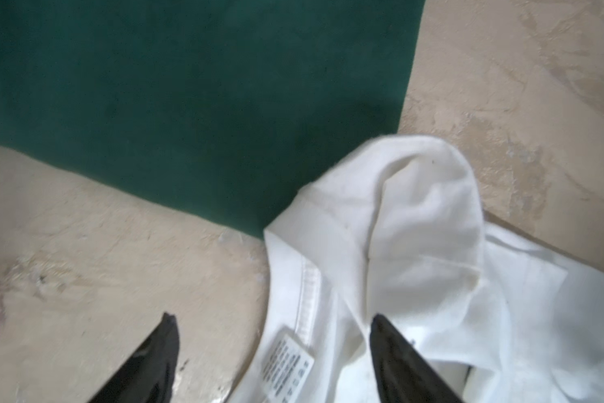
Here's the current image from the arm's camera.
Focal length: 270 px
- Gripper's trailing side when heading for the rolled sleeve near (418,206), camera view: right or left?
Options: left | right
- left
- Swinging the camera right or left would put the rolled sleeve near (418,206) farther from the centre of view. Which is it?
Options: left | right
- left
